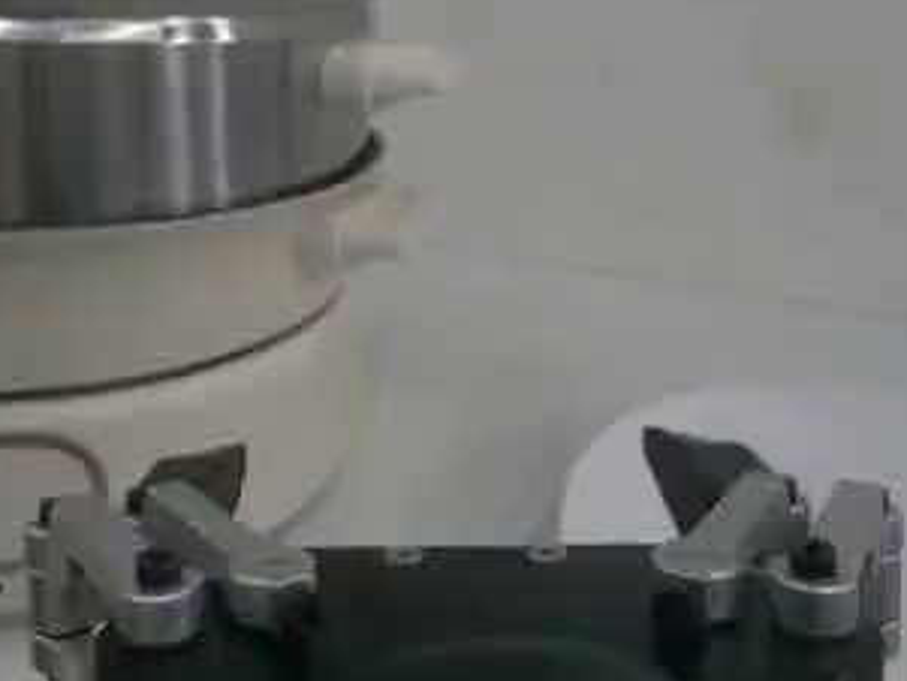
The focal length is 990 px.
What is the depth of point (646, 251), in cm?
73.1
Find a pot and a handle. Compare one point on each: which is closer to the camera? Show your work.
Pot: at (13, 55), depth: about 28.1 cm
Handle: at (375, 70), depth: about 34.8 cm
Compare the depths: 28.1 < 34.8
Answer: pot
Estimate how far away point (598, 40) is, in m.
0.701
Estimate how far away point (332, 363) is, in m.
0.403
